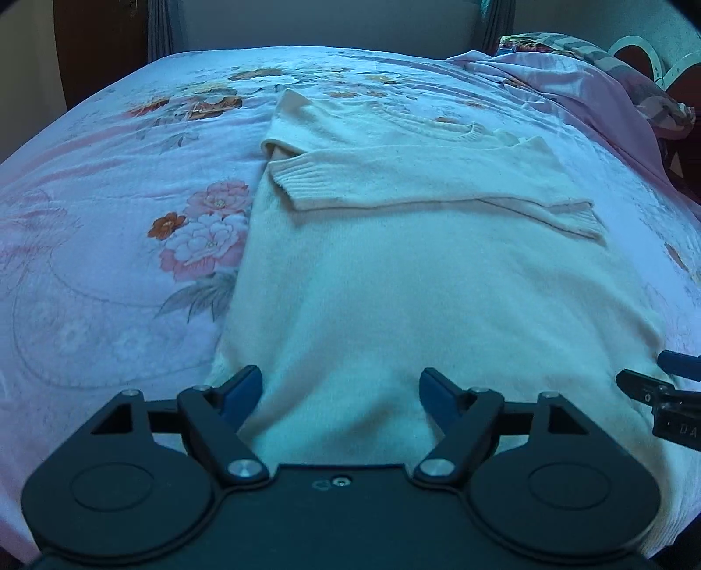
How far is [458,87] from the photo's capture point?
2.080 feet

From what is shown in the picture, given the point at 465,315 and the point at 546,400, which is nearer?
the point at 546,400

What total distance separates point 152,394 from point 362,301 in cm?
12.4

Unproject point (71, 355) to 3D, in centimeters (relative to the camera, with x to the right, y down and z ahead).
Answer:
(-16.0, 3.5, 14.1)

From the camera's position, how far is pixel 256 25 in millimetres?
1318

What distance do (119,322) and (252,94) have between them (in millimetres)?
459

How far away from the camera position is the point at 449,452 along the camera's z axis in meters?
0.07

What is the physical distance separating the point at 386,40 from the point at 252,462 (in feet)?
6.69

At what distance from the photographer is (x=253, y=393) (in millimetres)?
131

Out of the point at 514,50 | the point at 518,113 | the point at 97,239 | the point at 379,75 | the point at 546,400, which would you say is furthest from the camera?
the point at 514,50

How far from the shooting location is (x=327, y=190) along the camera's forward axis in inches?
9.60

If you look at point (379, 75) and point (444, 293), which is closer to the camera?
point (444, 293)

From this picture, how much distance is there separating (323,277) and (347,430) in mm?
91

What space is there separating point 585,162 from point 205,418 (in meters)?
0.66

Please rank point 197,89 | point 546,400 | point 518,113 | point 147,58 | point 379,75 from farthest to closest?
point 147,58
point 379,75
point 518,113
point 197,89
point 546,400

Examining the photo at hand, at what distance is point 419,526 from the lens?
0.04 m

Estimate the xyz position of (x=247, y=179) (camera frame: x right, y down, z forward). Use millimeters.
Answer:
(-84, -105, 269)

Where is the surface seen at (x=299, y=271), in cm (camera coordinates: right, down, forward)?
(-2.6, -1.6, 19.4)

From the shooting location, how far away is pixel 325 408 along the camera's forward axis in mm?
142

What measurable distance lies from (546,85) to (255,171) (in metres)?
0.90

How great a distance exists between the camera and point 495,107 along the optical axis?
0.54 meters

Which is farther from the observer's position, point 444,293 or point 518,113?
point 518,113

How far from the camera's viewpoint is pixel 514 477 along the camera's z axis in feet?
0.17
